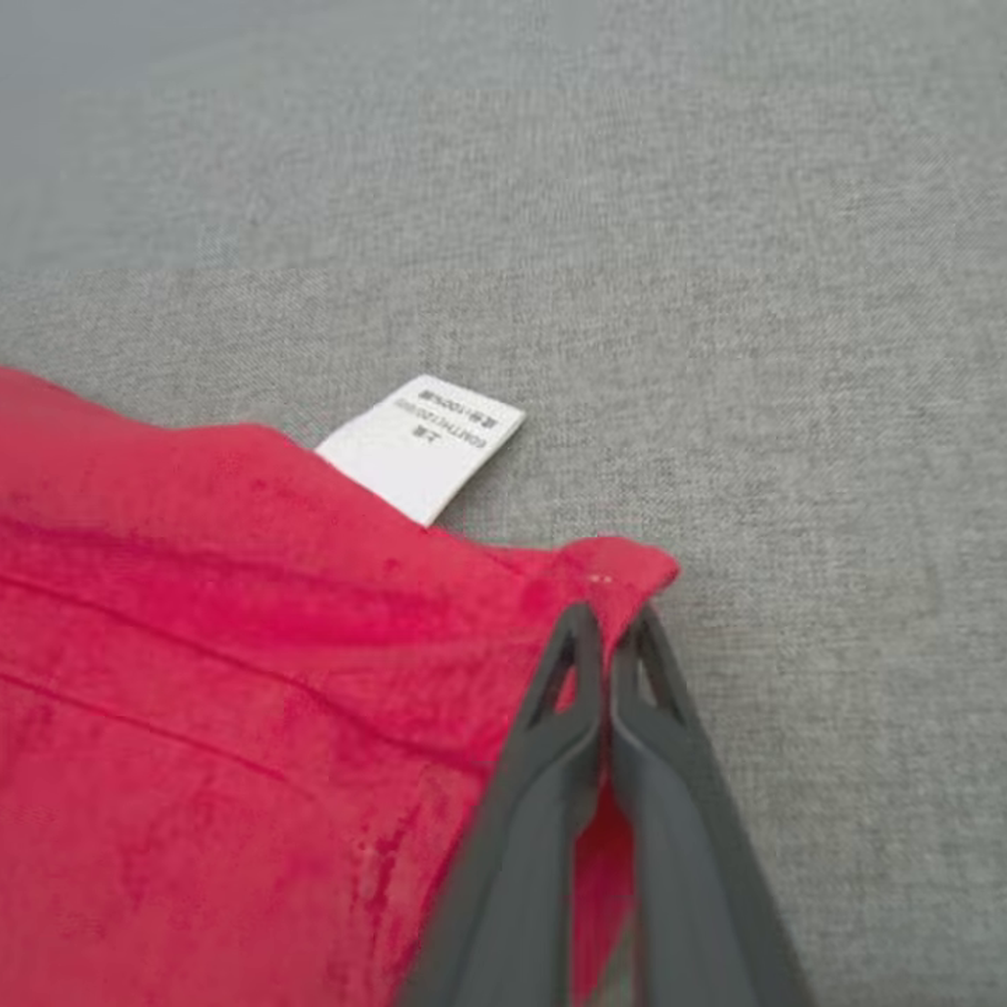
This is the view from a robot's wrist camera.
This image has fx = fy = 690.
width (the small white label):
2.6 centimeters
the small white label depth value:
12.6 centimeters
